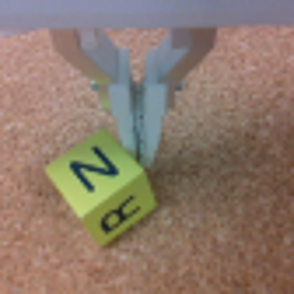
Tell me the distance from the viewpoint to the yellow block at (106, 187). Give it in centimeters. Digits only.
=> 15.5
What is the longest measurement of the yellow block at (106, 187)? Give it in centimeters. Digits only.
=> 4.4
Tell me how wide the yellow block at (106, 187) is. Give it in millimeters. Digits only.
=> 31
